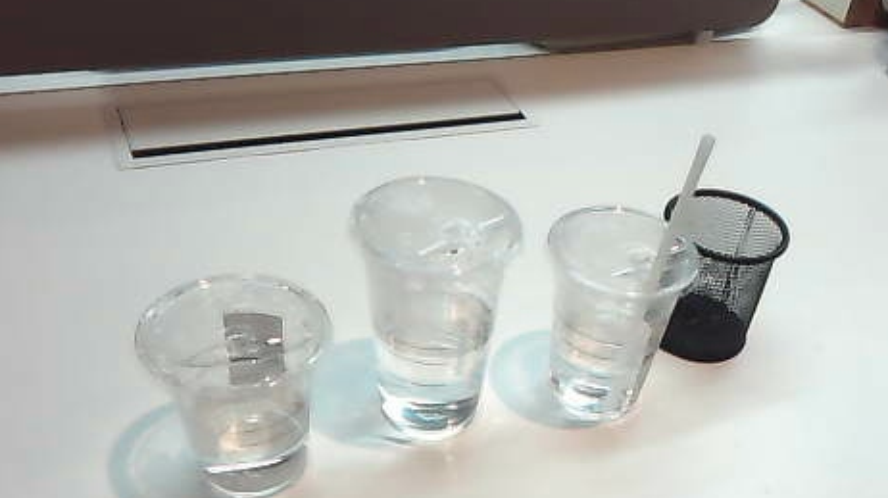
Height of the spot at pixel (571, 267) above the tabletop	12.0 centimeters
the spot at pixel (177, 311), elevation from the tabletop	10.9 centimeters
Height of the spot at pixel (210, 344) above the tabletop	9.8 centimeters
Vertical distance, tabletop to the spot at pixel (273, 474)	1.9 centimeters
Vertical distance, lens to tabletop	42.2 centimeters
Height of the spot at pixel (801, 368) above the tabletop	0.0 centimeters
